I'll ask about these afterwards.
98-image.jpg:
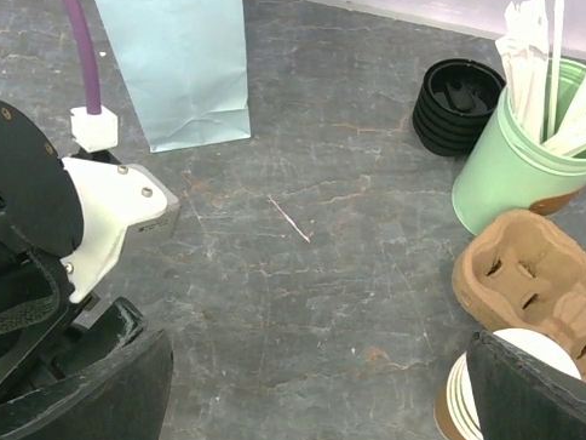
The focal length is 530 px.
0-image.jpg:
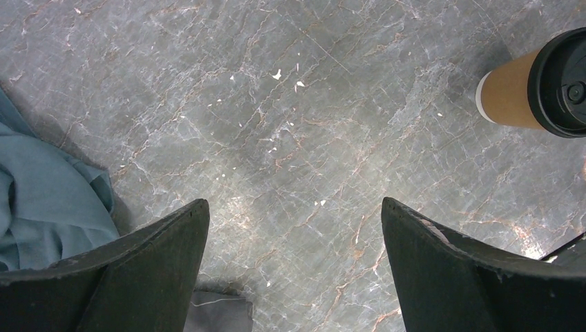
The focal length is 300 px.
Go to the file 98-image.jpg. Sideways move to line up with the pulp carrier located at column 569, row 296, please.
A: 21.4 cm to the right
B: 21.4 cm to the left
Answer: A
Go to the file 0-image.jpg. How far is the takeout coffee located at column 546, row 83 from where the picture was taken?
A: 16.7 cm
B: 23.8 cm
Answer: B
